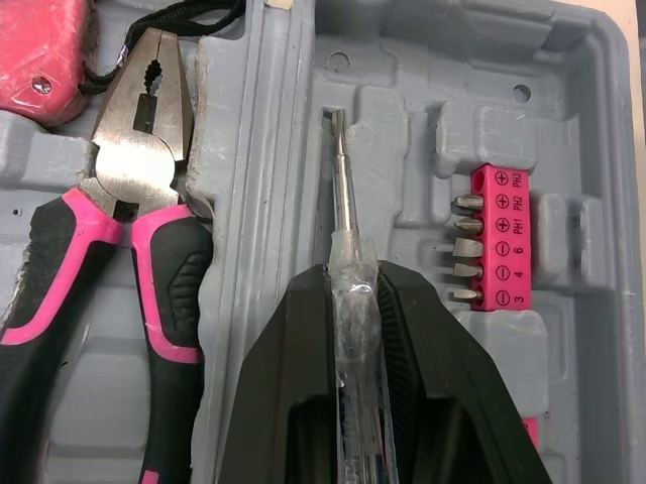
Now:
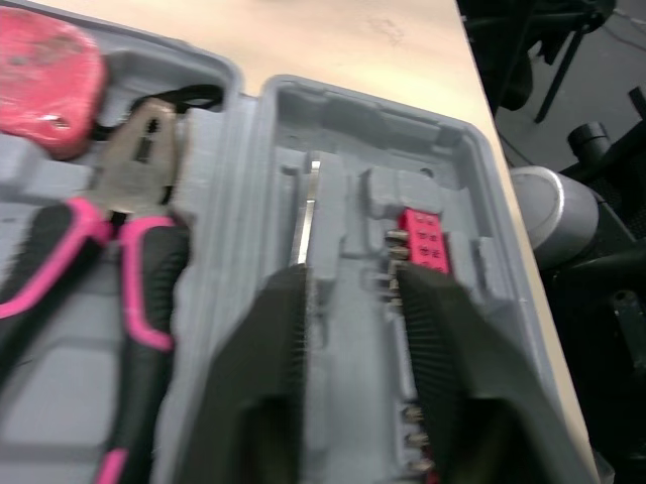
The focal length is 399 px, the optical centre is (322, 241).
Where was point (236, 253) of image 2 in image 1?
[265, 245]
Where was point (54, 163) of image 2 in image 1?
[46, 138]
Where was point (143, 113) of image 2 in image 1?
[142, 56]
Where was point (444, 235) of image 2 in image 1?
[533, 199]
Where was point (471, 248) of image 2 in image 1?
[569, 216]
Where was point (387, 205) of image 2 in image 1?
[459, 161]
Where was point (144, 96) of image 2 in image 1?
[143, 19]
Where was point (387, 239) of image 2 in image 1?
[455, 206]
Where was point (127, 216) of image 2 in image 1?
[136, 207]
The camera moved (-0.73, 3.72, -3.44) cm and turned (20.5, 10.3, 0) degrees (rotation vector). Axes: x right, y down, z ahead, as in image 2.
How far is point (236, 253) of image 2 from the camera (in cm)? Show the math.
In image 1: (265, 245)
Lens distortion: small
Without the rotation = (265, 245) rotated by (-20.5, -10.3, 0) degrees = (181, 399)
Shift in y = 399 − 253 = 146 px
Pixels from centre = 399 − 241 = 158 px
Depth = (focal length × move down − pixels from centre × move ahead) ÷ shift = (399 × 3.72 − 158 × (-3.44)) ÷ 146 = (1484.28 − (-543.52)) ÷ 146 = 2027.8 ÷ 146 = 13.9 cm
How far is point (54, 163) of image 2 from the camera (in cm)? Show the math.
In image 1: (46, 138)
Lens distortion: small
Without the rotation = (46, 138) rotated by (-20.5, -10.3, 0) degrees = (-65, 279)
Shift in x = -65 − 54 = -119 px
Pixels from centre = -65 − 322 = -387 px
Depth = (focal length × move right − pixels from centre × move ahead) ÷ shift = (399 × (-0.73) − (-387) × (-3.44)) ÷ (-119) = (-291.27 − 1331.28) ÷ (-119) = -1622.55 ÷ (-119) = 13.6 cm
